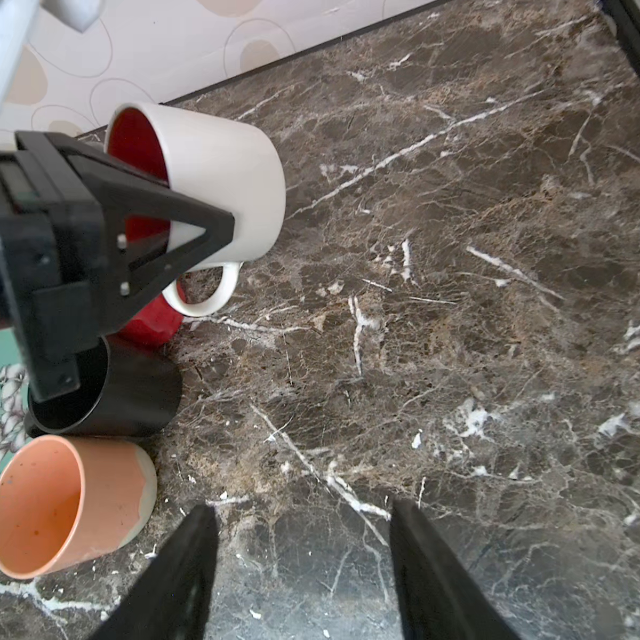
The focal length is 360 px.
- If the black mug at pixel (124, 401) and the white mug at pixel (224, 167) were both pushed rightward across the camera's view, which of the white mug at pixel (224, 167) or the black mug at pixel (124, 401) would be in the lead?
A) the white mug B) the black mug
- A
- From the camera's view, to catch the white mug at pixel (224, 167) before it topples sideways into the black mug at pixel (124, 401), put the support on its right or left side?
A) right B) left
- B
